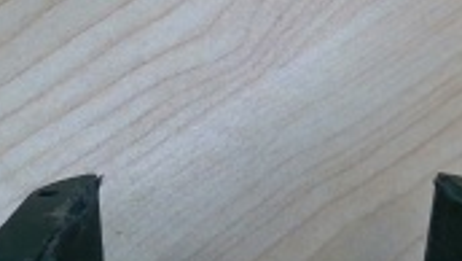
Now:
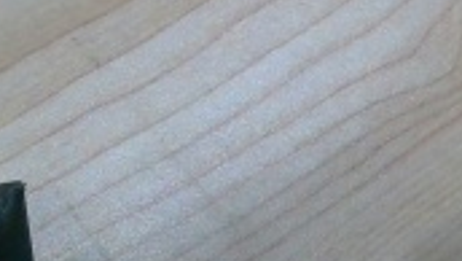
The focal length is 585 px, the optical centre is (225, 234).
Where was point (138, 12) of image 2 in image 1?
out of view
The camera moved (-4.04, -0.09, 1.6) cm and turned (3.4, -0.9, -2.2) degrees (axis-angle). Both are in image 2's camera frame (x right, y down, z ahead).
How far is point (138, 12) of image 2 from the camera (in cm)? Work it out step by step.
Match in image 1: out of view, so can't triangulate
Depth by eye ≈ 12.7 cm
